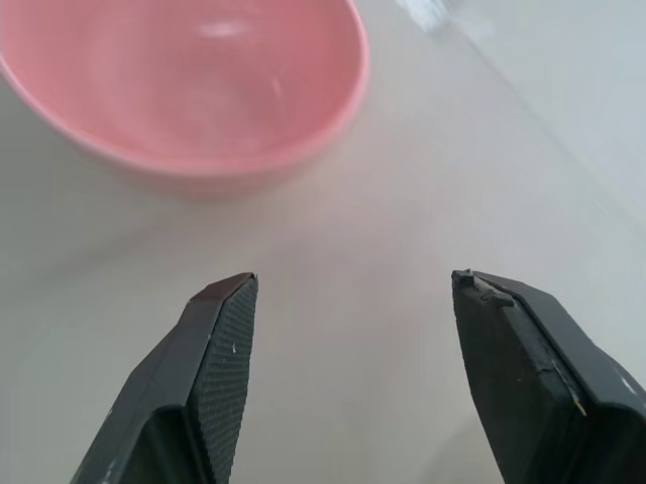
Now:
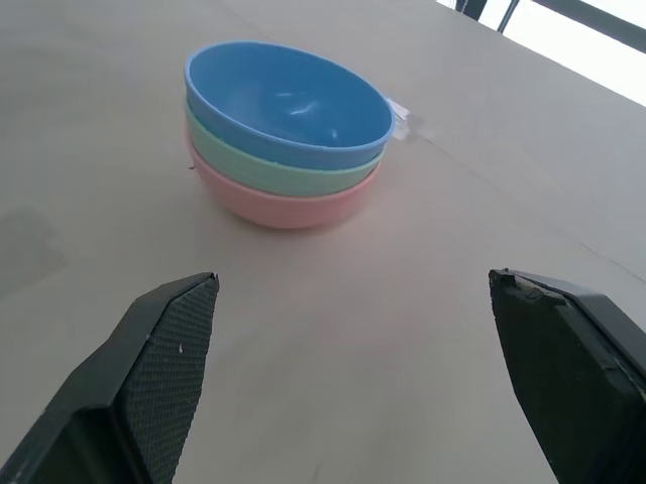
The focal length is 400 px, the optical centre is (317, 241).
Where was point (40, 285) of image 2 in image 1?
out of view
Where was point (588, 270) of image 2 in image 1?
[622, 277]
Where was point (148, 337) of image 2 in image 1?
on the gripper
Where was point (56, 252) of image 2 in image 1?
out of view
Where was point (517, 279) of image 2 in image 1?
on the gripper
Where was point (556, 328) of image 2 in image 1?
on the gripper
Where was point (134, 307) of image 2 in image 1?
on the gripper
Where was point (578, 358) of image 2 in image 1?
on the gripper
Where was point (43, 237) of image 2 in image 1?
out of view
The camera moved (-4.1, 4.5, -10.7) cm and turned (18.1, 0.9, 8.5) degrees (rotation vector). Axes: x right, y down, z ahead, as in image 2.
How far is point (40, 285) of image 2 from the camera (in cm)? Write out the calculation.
Same point in image 1: out of view, so can't triangulate
Depth ~ 22.9 cm
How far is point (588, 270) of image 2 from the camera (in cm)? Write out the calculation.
Same point in image 1: (622, 277)
Lens distortion: small
Without the rotation = (622, 277) rotated by (-18.1, -0.9, -8.5) degrees = (643, 361)
Parallax in y = 361 - 270 = 91 px
Pixels from centre = 361 - 241 = 120 px
Depth = (focal length * move down - pixels from centre * move ahead) / parallax = (400 * 4.5 - 120 * (-10.7)) / 91 = (1800 - (-1284)) / 91 = 3084 / 91 = 33.9 cm
